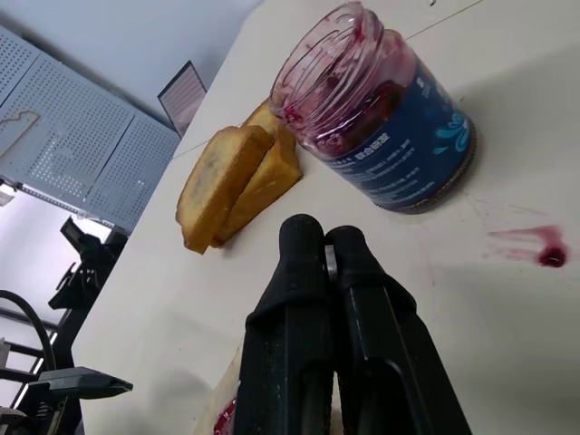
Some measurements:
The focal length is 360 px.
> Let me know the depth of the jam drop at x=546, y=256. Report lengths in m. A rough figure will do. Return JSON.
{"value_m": 0.12}
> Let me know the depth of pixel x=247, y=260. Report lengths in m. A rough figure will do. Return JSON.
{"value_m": 0.27}
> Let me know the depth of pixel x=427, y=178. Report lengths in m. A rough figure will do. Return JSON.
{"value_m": 0.15}
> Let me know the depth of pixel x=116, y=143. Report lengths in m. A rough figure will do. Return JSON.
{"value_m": 1.37}
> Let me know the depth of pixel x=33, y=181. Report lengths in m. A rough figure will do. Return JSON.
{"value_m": 1.24}
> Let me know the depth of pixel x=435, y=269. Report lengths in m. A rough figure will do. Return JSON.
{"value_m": 0.15}
